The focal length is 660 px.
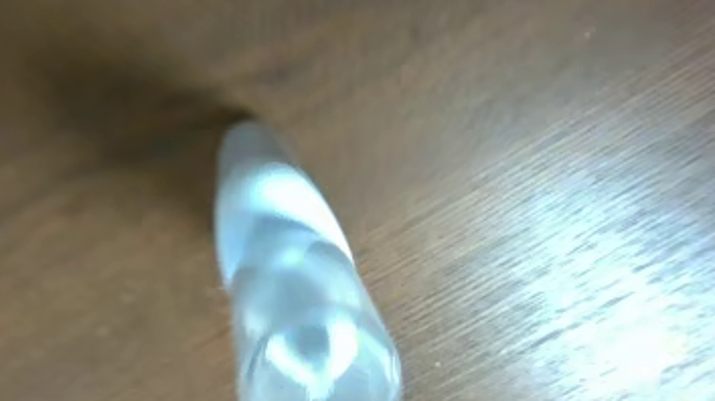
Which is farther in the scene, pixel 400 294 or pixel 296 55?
pixel 400 294

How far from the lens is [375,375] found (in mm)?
125

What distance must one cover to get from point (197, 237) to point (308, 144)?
0.056m

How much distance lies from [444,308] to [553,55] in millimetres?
107

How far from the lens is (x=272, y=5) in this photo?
9.33 inches

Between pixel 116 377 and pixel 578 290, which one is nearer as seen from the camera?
pixel 116 377

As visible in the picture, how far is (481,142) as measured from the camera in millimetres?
264

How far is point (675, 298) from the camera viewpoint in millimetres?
296

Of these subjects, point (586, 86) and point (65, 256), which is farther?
point (586, 86)

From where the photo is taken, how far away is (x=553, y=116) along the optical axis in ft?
0.877

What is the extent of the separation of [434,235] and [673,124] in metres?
0.103

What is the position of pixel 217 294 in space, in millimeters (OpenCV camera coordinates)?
(-56, 37, 256)

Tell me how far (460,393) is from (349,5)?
0.167m

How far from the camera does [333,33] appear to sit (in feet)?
0.799

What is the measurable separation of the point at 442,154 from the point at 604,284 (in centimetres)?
9.1

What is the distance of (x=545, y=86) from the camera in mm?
264

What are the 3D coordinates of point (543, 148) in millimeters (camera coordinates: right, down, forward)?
(71, -20, 269)

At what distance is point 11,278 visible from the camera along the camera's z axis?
0.783 feet

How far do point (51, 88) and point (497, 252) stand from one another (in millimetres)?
184

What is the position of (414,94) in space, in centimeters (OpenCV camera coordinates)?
(2.0, -4.0, 25.4)

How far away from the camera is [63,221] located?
0.782 ft
